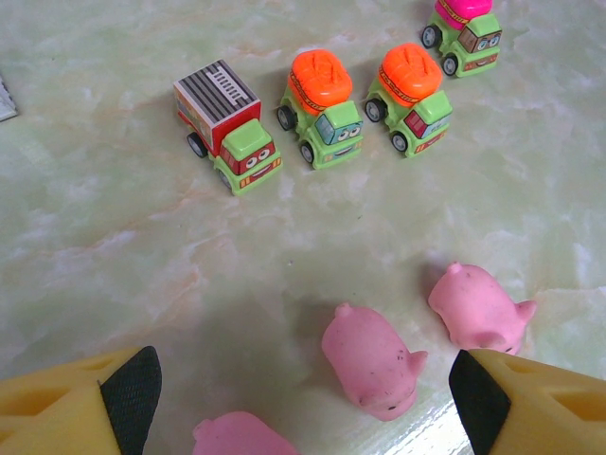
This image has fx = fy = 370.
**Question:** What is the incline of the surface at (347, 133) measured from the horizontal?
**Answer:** about 76 degrees

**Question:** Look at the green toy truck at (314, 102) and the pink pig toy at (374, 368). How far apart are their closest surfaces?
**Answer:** about 2.8 inches

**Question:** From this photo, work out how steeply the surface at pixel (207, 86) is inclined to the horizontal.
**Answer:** about 1 degree

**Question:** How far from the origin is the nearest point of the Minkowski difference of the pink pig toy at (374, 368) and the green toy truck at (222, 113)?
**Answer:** about 2.7 inches

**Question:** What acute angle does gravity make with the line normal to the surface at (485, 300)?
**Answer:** about 4 degrees

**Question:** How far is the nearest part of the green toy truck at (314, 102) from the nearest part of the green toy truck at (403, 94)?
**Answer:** about 0.8 inches

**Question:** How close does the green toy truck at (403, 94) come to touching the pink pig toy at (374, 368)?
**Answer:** about 3.5 inches

